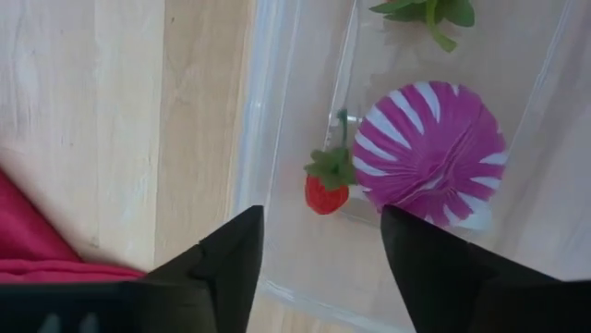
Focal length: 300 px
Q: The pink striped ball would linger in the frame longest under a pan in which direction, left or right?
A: right
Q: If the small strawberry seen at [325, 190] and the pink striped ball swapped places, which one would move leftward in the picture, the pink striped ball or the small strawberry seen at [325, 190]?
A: the pink striped ball
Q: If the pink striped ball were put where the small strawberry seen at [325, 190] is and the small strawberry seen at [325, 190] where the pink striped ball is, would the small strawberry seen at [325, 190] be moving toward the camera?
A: yes
